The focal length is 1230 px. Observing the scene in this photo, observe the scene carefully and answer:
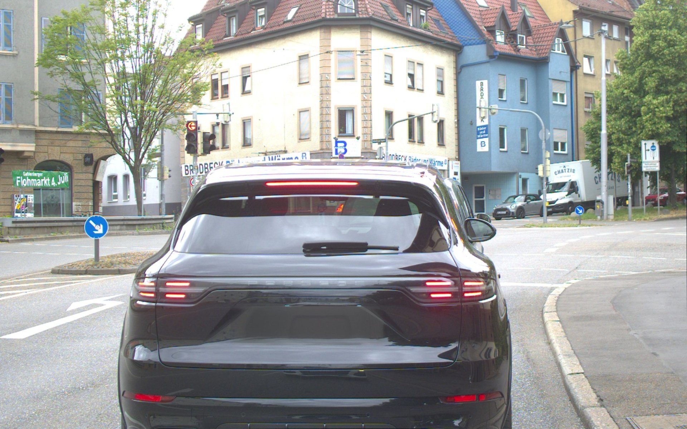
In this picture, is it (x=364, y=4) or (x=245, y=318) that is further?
(x=364, y=4)

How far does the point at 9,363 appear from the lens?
10514 mm

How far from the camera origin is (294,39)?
72002 mm

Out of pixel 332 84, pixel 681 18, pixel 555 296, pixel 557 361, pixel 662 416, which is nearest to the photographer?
pixel 662 416

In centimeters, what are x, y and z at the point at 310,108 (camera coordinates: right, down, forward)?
(-178, -584, 7080)

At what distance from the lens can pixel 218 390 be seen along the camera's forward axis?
5.56 metres

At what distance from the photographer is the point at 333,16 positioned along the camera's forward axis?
68.4m

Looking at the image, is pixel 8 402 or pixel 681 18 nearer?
pixel 8 402

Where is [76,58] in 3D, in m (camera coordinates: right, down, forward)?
(-12.26, -7.01, 56.86)

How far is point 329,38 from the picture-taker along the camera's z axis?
69441 mm

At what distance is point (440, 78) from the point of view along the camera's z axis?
7546 cm

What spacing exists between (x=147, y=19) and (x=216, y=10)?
29.7 meters

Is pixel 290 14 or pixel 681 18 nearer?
pixel 681 18

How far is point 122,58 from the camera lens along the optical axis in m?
49.5

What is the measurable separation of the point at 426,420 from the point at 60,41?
159 ft

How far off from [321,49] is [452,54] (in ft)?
35.5

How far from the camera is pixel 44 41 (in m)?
55.1

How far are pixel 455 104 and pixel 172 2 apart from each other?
27.8 metres

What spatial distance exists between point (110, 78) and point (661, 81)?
92.1 feet

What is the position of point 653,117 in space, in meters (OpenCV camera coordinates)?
(16.33, -4.83, 64.12)

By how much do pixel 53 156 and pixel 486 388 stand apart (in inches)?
2061

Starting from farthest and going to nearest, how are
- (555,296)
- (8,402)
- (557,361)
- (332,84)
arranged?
(332,84) → (555,296) → (557,361) → (8,402)

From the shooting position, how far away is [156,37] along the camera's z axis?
168 ft
